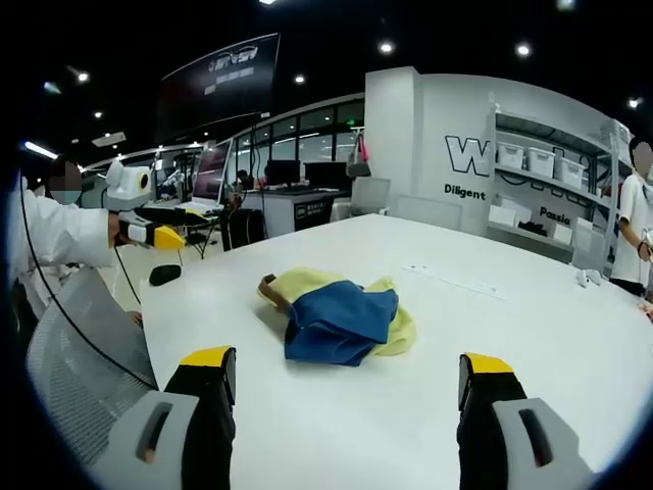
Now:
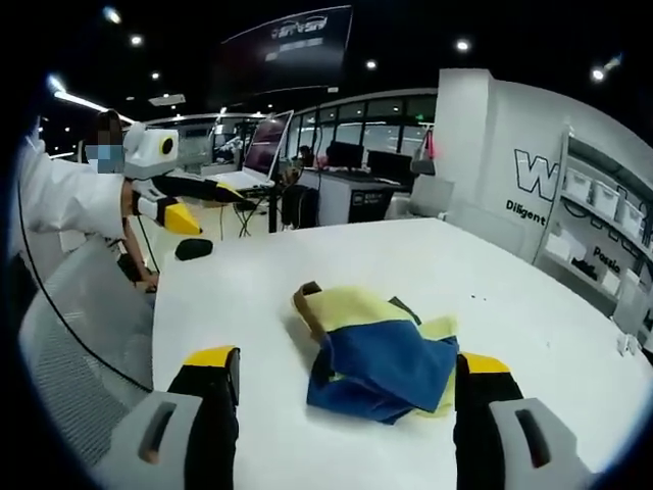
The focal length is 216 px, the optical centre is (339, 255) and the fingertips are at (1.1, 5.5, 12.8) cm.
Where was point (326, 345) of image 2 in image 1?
[291, 313]
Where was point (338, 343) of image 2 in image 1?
[299, 307]
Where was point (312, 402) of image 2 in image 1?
[289, 357]
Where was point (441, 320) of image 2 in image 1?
[378, 281]
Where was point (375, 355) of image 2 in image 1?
[328, 306]
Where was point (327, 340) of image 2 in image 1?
[291, 309]
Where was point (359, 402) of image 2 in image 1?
[325, 345]
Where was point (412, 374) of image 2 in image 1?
[359, 313]
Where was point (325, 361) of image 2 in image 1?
[293, 324]
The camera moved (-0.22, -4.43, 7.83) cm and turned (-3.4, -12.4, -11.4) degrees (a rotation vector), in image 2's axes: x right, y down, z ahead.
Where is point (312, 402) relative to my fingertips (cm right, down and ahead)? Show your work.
Same point in image 1: (289, 357)
Lens distortion: too large to triangulate
Estimated depth ≈ 17.3 cm
Right of the camera ≈ -2.6 cm
Down from the camera ≈ 14.3 cm
Offset = (right, down, depth) − fingertips = (-2.6, 14.3, 17.3) − (1.1, 5.5, 12.8) = (-3.7, 8.8, 4.5) cm
Between the fingers? no
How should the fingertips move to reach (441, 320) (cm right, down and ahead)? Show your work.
Same point in image 1: (378, 281)
Lens distortion: too large to triangulate
Estimated depth ≈ 25.7 cm
Right of the camera ≈ 13.7 cm
Down from the camera ≈ 8.7 cm
Offset = (right, down, depth) − fingertips = (13.7, 8.7, 25.7) − (1.1, 5.5, 12.8) = (12.6, 3.2, 12.9) cm
Between the fingers? no
